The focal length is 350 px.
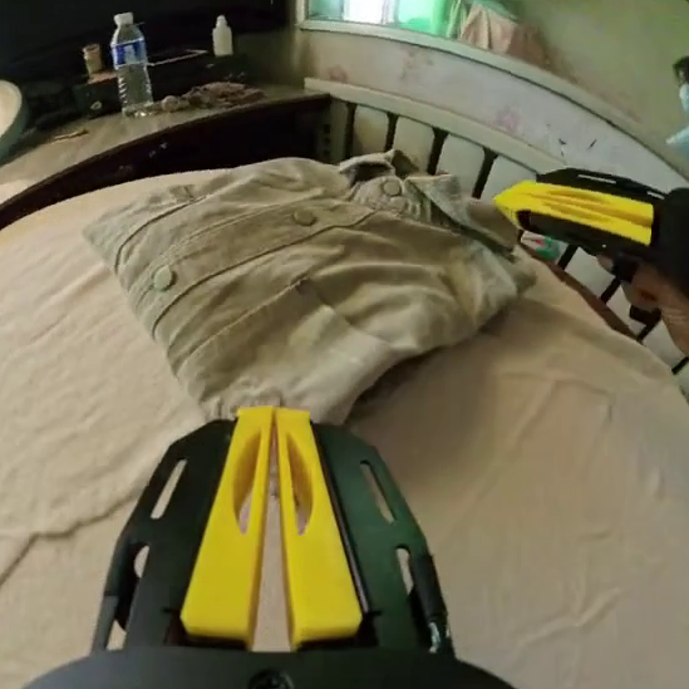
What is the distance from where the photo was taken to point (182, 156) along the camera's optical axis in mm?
737

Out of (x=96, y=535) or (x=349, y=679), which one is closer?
(x=349, y=679)

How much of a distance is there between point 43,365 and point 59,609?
0.247m

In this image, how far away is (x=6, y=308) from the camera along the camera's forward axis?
308mm

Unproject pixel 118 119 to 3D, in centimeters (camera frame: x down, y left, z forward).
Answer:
(-59.8, 51.7, 67.8)

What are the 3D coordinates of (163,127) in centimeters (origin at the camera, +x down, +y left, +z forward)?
(-52.3, 38.0, 67.1)

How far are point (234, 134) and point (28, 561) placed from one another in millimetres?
1034

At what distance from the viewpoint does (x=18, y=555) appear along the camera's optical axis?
0.165 metres

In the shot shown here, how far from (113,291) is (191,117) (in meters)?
0.637

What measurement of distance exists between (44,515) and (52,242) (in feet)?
1.338

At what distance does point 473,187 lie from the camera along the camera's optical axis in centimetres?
94.4

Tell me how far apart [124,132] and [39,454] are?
2.433 ft

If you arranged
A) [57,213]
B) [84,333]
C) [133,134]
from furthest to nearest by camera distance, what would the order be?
[133,134]
[57,213]
[84,333]

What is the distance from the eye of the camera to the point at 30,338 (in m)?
0.294

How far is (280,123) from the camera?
99.9cm

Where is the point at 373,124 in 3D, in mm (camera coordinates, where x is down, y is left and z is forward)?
(-676, -112, 1000)

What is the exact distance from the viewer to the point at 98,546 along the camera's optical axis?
0.200 metres

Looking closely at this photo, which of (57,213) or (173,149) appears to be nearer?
(57,213)

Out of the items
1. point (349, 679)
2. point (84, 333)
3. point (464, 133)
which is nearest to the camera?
point (349, 679)

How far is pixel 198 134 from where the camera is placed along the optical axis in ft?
2.481

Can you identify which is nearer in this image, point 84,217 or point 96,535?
point 96,535

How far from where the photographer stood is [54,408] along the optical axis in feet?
0.843

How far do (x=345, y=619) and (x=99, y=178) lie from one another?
773 mm
